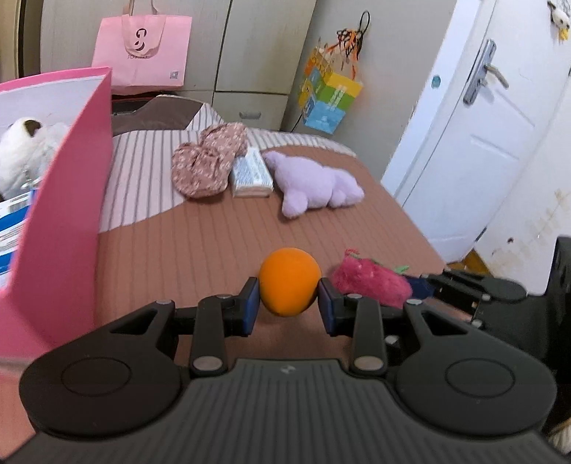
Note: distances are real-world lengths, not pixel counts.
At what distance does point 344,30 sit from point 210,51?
483 mm

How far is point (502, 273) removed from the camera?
3.784ft

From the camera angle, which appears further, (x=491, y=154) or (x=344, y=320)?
(x=491, y=154)

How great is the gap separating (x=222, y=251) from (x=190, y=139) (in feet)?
0.658

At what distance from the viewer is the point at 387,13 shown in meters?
0.570

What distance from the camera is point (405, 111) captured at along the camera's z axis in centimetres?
60.6

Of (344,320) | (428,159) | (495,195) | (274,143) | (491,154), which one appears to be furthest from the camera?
(495,195)

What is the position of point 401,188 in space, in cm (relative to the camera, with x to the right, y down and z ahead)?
(34.9, -12.9, 77.1)

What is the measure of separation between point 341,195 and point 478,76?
2.126 ft

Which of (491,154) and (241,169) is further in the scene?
(491,154)

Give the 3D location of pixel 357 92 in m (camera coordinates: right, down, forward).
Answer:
(0.208, -0.398, 0.698)

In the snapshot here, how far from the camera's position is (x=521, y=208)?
1.011 meters

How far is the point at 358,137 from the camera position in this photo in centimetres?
77.7

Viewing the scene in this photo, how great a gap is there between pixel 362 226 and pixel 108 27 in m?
0.920

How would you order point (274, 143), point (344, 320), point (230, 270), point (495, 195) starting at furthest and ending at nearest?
1. point (495, 195)
2. point (274, 143)
3. point (230, 270)
4. point (344, 320)

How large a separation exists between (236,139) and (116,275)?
167 mm

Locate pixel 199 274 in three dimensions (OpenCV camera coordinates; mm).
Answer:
(-67, 33, 206)

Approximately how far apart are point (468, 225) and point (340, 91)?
909 mm

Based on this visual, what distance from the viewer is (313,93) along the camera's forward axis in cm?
75.8

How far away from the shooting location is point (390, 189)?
76.3cm

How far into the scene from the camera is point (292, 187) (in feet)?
0.906

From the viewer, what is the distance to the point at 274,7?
2.536 feet

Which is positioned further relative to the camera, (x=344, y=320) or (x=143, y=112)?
(x=143, y=112)
